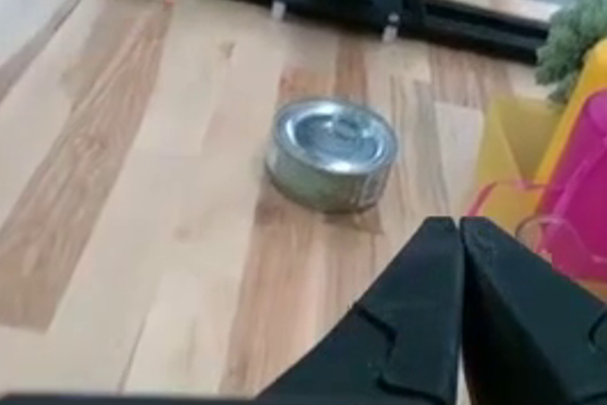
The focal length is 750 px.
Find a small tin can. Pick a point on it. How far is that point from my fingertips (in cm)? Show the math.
Where the fingertips would meet: at (459, 246), depth ~ 10.9 cm
Small tin can: at (334, 150), depth ~ 49.0 cm
Forward = object depth - fingertip depth = 49.0 - 10.9 = 38.1 cm
Right of the fingertips ~ -4.4 cm
Down from the fingertips ~ 0.2 cm
Straight-line distance = sqrt(forward**2 + right**2 + down**2) = sqrt(38.1**2 + (-4.4)**2 + 0.2**2) = 38.4 cm
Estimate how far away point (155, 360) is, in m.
0.365
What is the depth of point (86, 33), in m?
0.592
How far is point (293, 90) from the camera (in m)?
0.600
